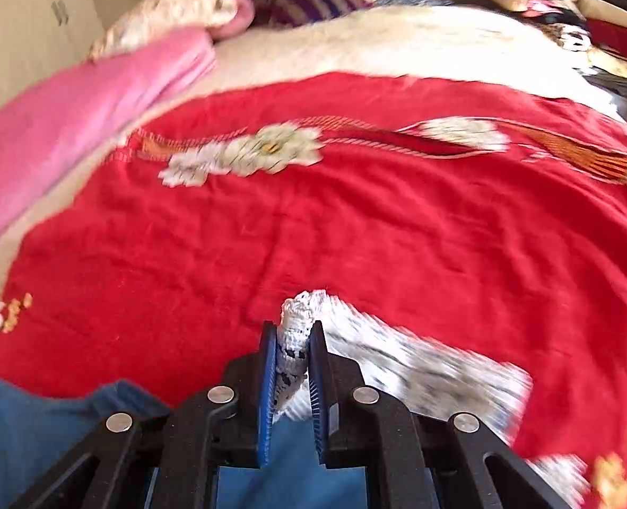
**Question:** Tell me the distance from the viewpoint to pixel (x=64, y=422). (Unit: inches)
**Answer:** Around 6.4 in.

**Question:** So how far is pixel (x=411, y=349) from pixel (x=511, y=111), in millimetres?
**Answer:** Close to 362 mm.

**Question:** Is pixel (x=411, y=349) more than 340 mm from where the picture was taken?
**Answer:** No.

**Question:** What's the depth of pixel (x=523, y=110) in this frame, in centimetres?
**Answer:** Somewhere near 34.6 cm.

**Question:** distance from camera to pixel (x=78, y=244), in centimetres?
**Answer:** Pixel (x=78, y=244) sits about 29.6 cm away.

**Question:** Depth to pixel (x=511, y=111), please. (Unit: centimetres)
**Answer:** Maybe 34.7 cm.

